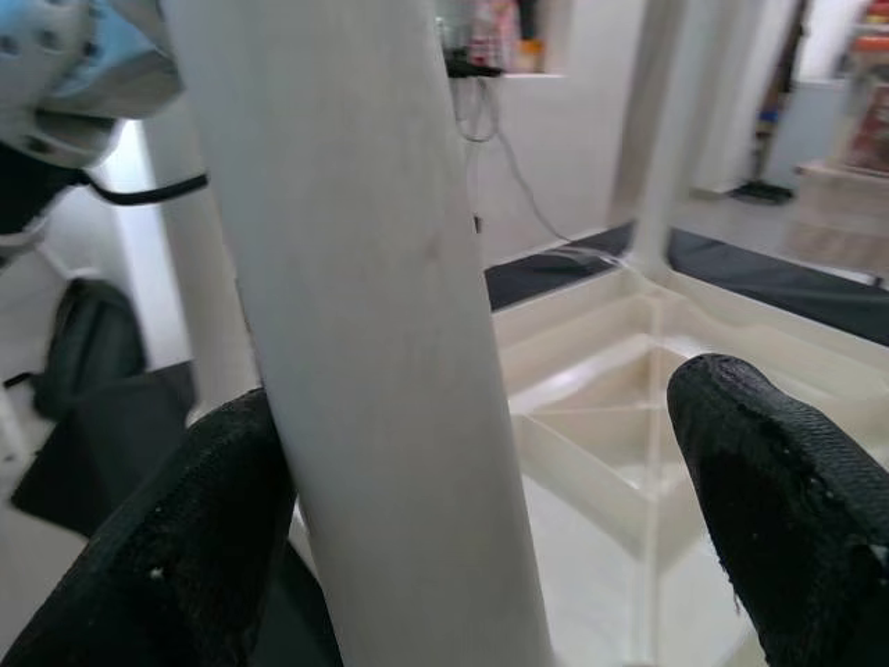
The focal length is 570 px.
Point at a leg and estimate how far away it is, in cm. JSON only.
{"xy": [375, 320], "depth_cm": 7.3}
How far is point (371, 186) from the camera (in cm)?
7.0
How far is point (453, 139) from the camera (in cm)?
7.8
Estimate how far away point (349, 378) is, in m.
0.074
